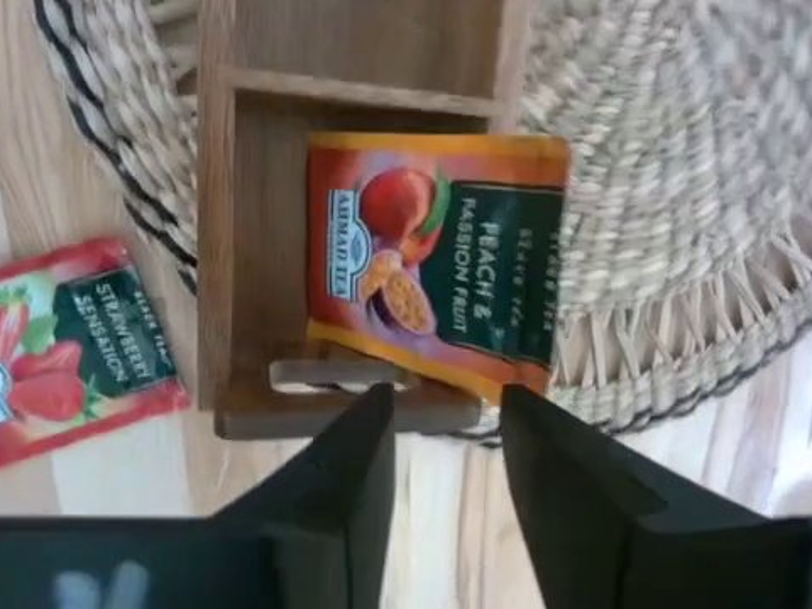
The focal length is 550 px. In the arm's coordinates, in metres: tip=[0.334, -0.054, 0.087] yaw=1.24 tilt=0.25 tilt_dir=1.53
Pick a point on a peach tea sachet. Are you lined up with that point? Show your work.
Peach tea sachet: pixel (437, 264)
Going straight down, the gripper lands at: (395, 331)
Gap right in the image ≈ 0.009 m
Gap up in the image ≈ 0.019 m
Image right, in the arm's axes = (cos(yaw), sin(yaw)) = (cos(1.24), sin(1.24)) = (0.325, 0.946)
Image up, in the arm's axes = (-sin(yaw), cos(yaw)) = (-0.946, 0.325)
Move = gap right × image right + gap up × image up = 0.009 × (0.325, 0.946) + 0.019 × (-0.946, 0.325) = (-0.015, 0.015) m
Goal = tip + move = (0.334, -0.054) + (-0.015, 0.015) = (0.319, -0.039) m
Length of the move = √((-0.015)² + 0.015²) = 0.021 m
Lined up (within 0.02 m)? 0.021 ≥ 0.02, so no
